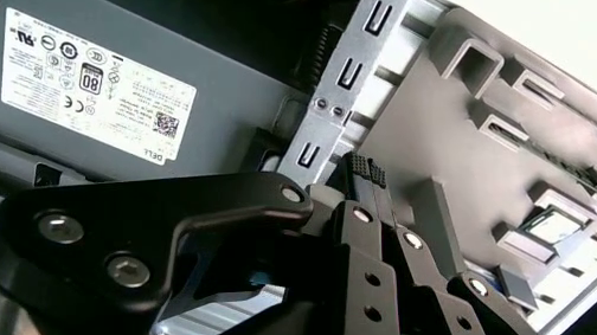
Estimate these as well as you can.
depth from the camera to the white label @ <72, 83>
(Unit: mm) Its depth is about 197mm.
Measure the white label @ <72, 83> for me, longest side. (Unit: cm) That's around 7.7cm.
